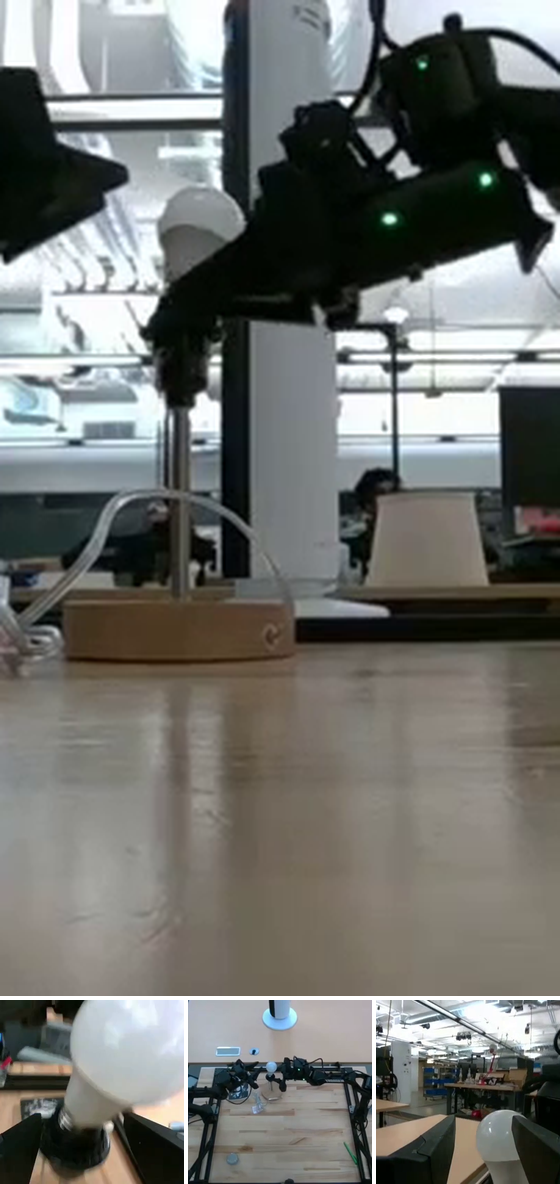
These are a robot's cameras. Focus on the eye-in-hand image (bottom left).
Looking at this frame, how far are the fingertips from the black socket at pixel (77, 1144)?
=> about 0.017 m
